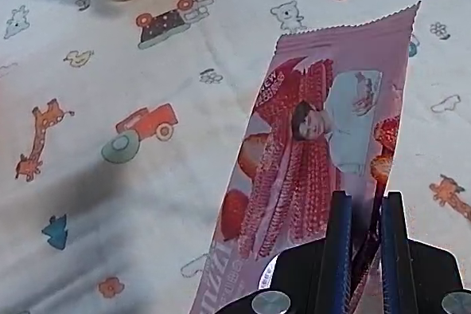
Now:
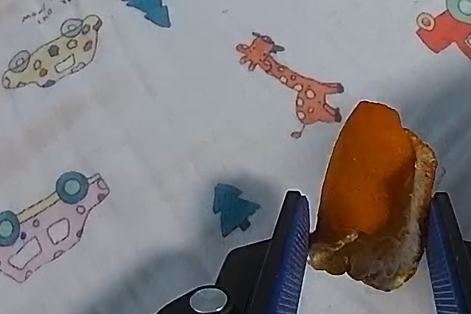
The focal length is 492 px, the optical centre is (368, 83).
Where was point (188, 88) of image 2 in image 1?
hidden
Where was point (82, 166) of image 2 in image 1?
hidden
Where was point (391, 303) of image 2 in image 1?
out of view
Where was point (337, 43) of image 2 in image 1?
out of view
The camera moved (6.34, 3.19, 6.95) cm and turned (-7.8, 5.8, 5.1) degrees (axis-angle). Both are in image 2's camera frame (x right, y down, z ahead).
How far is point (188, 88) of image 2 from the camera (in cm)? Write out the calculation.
Match in image 1: hidden, so can't triangulate
Estimated depth ≈ 18.1 cm
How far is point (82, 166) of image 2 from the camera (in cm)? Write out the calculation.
Match in image 1: hidden, so can't triangulate
Estimated depth ≈ 15.5 cm
